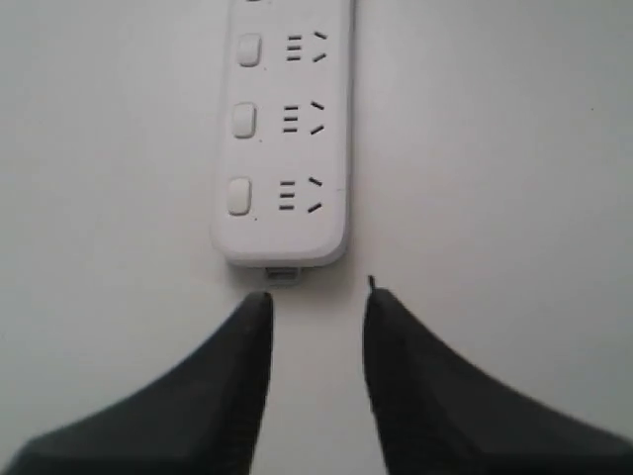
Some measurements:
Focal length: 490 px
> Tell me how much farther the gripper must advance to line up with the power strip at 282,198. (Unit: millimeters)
It's 134 millimeters.
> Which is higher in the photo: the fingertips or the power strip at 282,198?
The power strip at 282,198 is higher in the photo.
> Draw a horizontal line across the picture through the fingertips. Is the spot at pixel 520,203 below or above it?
The spot at pixel 520,203 appears above the fingertips in the picture.
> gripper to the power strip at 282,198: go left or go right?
From what I can see, left.
